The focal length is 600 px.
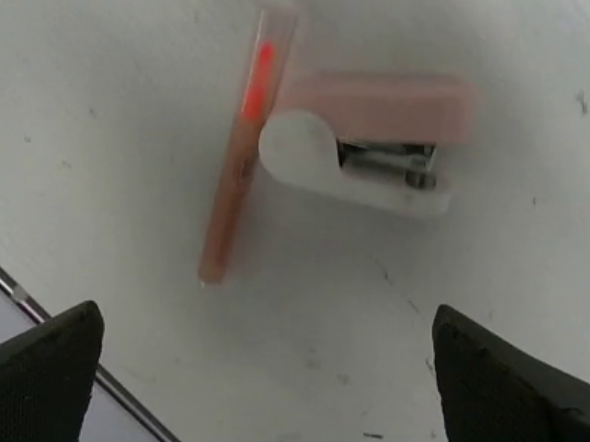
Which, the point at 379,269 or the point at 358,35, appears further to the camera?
the point at 379,269

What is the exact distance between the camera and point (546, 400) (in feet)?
0.284

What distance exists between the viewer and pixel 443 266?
231 mm

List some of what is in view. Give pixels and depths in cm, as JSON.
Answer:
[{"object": "pink stick", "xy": [236, 164], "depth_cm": 22.3}]

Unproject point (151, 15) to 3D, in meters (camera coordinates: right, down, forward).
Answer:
(-0.051, -0.072, 0.212)

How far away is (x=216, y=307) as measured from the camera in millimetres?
267

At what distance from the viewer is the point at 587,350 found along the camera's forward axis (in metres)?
0.234

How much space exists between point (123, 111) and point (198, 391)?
143 mm

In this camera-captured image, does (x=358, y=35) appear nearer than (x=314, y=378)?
Yes

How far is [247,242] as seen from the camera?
0.247m

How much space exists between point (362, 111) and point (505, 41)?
0.051 metres

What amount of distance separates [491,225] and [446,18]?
0.076m

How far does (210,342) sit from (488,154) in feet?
0.495

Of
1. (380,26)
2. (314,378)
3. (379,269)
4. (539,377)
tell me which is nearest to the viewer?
(539,377)

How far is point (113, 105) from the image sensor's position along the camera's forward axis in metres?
0.232

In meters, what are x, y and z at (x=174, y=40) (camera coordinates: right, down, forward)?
(-0.043, -0.064, 0.214)

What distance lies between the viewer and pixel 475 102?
0.659ft

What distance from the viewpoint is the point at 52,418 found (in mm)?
117
